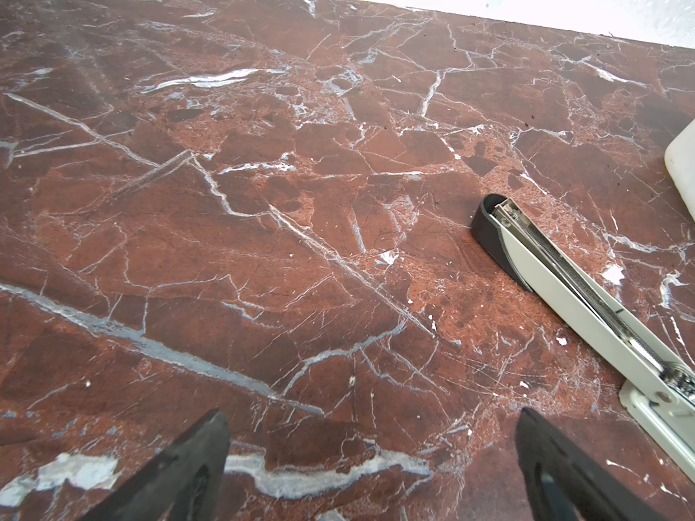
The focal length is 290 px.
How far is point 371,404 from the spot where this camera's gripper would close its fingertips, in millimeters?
69

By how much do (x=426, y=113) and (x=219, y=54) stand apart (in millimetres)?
211

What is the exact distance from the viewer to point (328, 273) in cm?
19.4

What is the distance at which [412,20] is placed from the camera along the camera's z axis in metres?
0.37

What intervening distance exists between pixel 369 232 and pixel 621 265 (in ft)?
0.65

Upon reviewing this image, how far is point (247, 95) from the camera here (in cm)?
27.2

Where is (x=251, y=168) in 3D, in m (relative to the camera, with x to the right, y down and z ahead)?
(-0.073, -0.066, 0.231)

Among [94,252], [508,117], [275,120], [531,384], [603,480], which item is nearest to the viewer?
[603,480]

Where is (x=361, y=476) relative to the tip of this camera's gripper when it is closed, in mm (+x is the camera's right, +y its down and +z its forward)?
(0, 49, 50)

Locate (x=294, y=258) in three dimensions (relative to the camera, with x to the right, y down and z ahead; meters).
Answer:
(-0.034, -0.001, 0.198)

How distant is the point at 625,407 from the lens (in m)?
0.16

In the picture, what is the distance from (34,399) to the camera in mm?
155

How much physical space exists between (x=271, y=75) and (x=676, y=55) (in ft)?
1.89

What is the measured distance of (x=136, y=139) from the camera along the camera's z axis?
23.8 centimetres

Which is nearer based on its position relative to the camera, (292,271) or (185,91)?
(292,271)

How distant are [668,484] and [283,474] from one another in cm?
20.6

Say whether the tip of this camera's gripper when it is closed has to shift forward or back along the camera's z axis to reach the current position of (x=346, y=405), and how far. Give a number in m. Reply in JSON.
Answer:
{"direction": "forward", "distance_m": 0.064}

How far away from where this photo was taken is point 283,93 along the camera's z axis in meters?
0.28

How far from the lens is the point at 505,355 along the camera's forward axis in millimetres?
174

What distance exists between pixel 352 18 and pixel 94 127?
0.29 m

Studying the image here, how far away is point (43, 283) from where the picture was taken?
18.1 centimetres

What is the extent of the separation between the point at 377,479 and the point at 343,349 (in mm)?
62

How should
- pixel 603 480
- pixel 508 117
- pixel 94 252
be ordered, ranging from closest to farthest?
pixel 603 480, pixel 94 252, pixel 508 117

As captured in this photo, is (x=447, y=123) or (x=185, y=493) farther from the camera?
(x=447, y=123)

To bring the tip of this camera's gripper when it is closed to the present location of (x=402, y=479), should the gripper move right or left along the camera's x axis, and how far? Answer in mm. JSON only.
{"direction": "right", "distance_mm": 21}

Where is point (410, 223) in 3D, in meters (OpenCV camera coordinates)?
(0.048, -0.026, 0.217)

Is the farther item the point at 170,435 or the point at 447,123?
the point at 447,123
